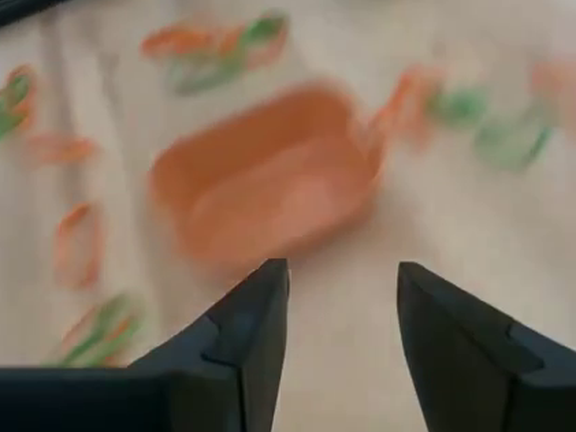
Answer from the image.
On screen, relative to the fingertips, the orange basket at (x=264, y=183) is higher.
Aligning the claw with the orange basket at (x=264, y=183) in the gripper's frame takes 4.3 cm left and 5.9 cm down.
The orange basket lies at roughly 36.2 cm from the camera.
